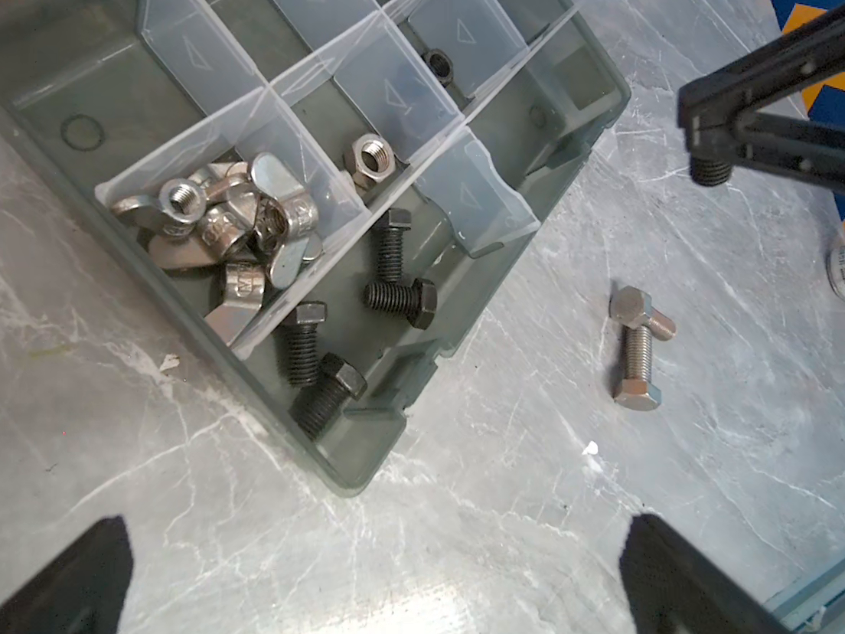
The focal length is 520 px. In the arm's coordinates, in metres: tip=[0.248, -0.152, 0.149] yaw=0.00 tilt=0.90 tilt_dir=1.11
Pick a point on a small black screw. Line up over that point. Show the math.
Small black screw: pixel (410, 302)
Spot straight below the gripper: (210, 486)
Offset right in the image: about 0.085 m
Offset up in the image: about 0.076 m
Image right, in the arm's axes = (cos(yaw), sin(yaw)) = (cos(0.00), sin(0.00)) = (1.000, 0.000)
Image up, in the arm's axes = (-sin(yaw), cos(yaw)) = (0.000, 1.000)
Move = offset right * image right + offset up * image up = 0.085 * (1.000, 0.000) + 0.076 * (0.000, 1.000) = (0.085, 0.076) m
Target = tip + move = (0.248, -0.152) + (0.085, 0.076) = (0.333, -0.076) m
Distance to move = sqrt(0.085^2 + 0.076^2) = 0.114 m
Already lined up (within 0.02 m)? 0.114 >= 0.02, so no
